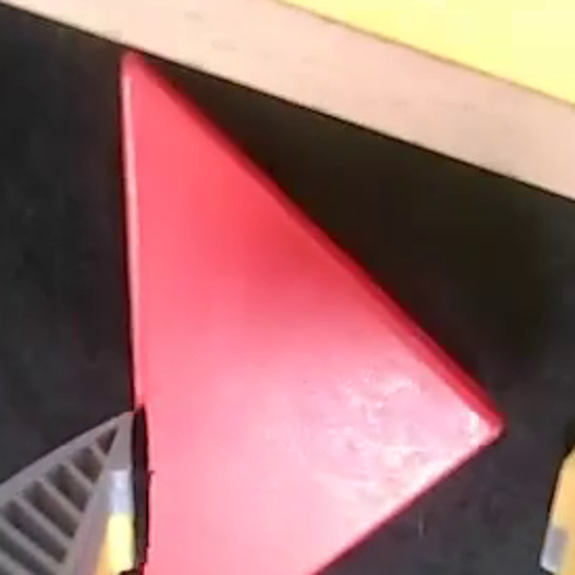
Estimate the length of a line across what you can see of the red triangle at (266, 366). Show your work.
True span: about 4.1 cm
Edges: (131, 373), (451, 358)
Apparent span = sqrt((451 - 131)^2 + (373 - 358)^2) = 320 px
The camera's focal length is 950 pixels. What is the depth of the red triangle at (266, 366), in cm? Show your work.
Depth = focal length * true span / apparent span = 950 * 4.1 / 320 = 12.2 cm
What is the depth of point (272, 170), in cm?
11.9
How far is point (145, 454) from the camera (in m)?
0.126
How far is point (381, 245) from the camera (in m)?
0.123
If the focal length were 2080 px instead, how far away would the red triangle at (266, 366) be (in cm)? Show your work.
Depth = focal length * true span / apparent span = 2080 * 4.1 / 320 = 26.6 cm
